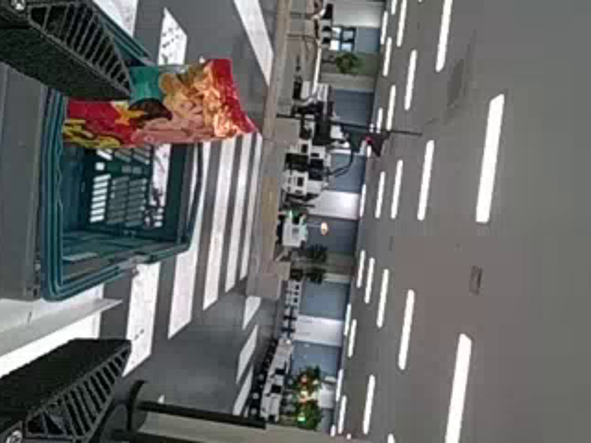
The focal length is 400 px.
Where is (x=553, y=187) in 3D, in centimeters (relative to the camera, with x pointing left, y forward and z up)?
(-184.9, 290.7, 24.6)

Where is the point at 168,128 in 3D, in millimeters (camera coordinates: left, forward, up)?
(121, 380, 90)

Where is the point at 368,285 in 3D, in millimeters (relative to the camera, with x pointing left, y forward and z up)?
(-2013, 11194, -1770)

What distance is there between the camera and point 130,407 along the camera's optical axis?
2.56m

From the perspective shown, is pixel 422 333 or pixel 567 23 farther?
pixel 422 333

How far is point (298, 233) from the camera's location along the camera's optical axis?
968.5cm

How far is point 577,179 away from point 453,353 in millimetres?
2456

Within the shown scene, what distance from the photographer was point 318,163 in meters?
9.85

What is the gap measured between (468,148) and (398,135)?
4781 mm

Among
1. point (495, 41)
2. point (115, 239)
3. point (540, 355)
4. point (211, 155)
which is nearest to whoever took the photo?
point (115, 239)

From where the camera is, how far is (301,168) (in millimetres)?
9419

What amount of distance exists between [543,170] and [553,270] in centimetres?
78.5

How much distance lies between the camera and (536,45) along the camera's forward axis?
3.42m

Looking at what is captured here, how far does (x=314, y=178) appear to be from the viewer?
33.096 ft

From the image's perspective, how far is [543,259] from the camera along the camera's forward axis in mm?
2912

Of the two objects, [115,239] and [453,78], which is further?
[453,78]

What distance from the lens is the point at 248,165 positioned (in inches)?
218.57

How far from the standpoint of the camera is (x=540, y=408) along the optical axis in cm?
271.6

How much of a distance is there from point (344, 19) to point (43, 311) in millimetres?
17231

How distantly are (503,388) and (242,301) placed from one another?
4102mm

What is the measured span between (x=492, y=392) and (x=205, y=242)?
287.2 centimetres

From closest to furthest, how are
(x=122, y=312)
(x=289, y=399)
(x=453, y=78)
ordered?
(x=122, y=312)
(x=453, y=78)
(x=289, y=399)

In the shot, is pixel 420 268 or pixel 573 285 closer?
pixel 573 285
